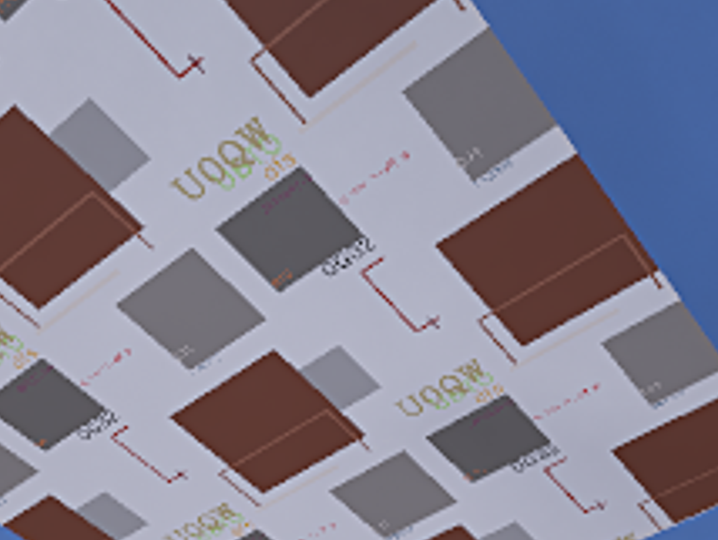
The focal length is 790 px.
Tell me how far into the scene the book at column 115, row 142 sits, measured from the camera. Answer in cm. -> Approximately 12.2 cm.
Could you tell me how far apart the book at column 115, row 142 and pixel column 602, row 471 really are (cm)? -> Approximately 11.9 cm.
Tell me the distance from the camera to pixel column 501, row 166. Answer in cm. -> Approximately 13.1 cm.
Measure the straight-line distance from pixel column 501, row 166 to pixel column 427, row 528. Answer in cm. -> Approximately 8.8 cm.
Which one is less deep in the scene, pixel column 253, row 340 or pixel column 427, row 528? -> Pixel column 253, row 340.
